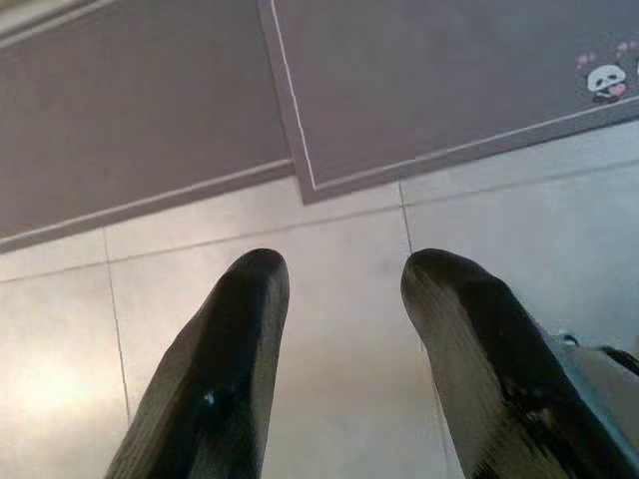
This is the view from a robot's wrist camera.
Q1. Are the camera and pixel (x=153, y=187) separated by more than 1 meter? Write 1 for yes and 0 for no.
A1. 0

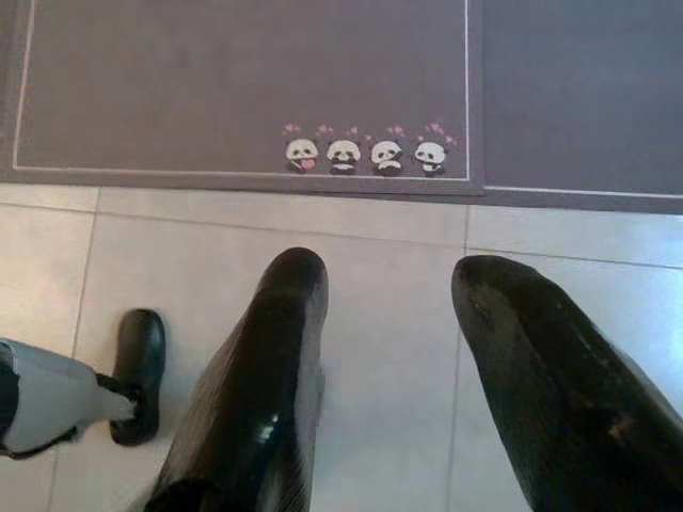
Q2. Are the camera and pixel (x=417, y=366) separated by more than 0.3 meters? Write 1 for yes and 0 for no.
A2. 1

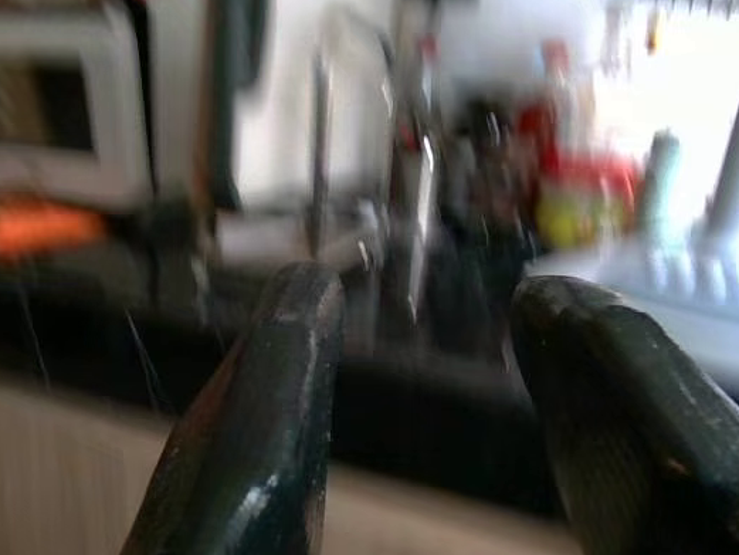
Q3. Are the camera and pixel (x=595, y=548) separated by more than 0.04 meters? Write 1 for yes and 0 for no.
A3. 1

